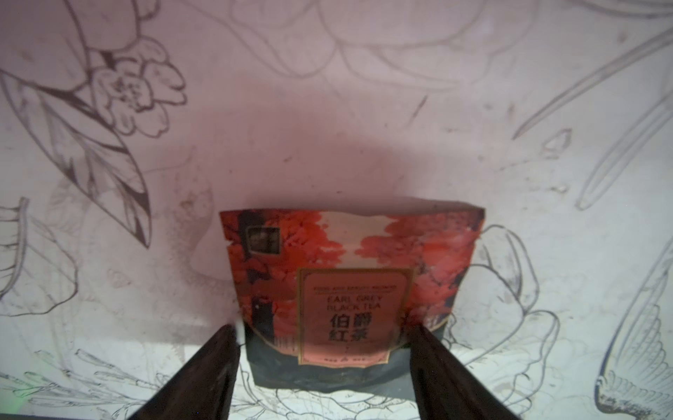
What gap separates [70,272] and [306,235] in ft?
0.29

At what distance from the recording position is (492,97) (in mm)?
60

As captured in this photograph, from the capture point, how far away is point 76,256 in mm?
81

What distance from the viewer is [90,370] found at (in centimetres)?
10.8

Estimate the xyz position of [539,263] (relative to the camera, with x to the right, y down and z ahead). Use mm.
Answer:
(74, 19, 82)

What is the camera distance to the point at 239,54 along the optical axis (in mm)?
56

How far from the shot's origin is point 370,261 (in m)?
0.07

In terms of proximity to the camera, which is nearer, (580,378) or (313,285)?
(313,285)

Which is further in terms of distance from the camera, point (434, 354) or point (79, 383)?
point (79, 383)

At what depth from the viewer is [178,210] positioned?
0.07 m

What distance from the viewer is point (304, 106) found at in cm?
6.1

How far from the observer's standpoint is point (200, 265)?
0.08 m

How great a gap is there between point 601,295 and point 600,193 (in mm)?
43

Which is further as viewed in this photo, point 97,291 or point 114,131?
point 97,291

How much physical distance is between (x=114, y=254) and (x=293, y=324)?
0.216 feet

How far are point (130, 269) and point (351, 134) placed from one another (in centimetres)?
8.8

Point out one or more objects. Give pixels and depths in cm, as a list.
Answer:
- Earl Grey sachet [350,291]: 7.9 cm

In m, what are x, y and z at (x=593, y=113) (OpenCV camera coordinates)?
(0.070, -0.022, 0.062)
